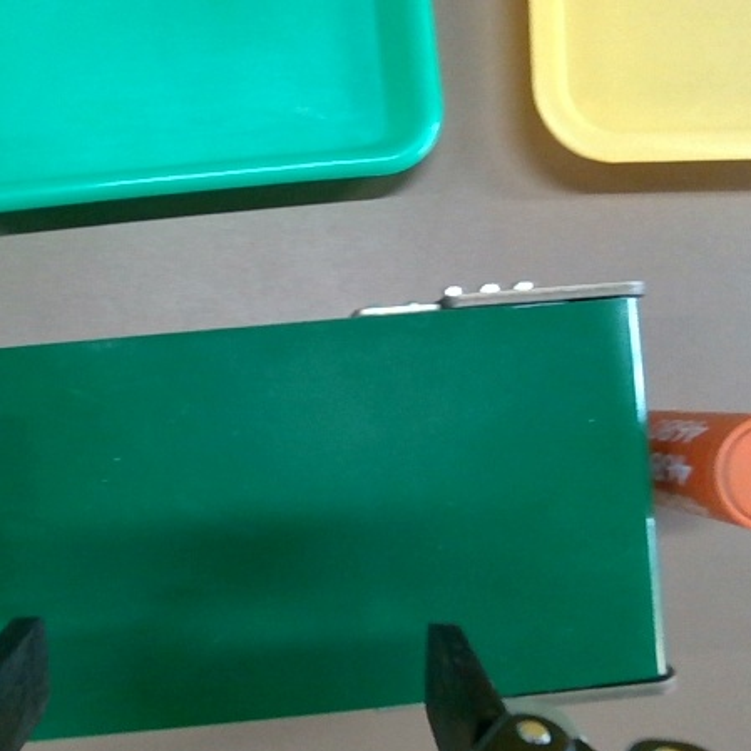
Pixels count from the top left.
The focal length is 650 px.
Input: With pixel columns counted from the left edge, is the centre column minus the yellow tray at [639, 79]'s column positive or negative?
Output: Negative.
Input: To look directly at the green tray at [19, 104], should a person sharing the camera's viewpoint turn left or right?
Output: Left.
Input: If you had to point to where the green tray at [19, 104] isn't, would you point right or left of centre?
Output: Right.
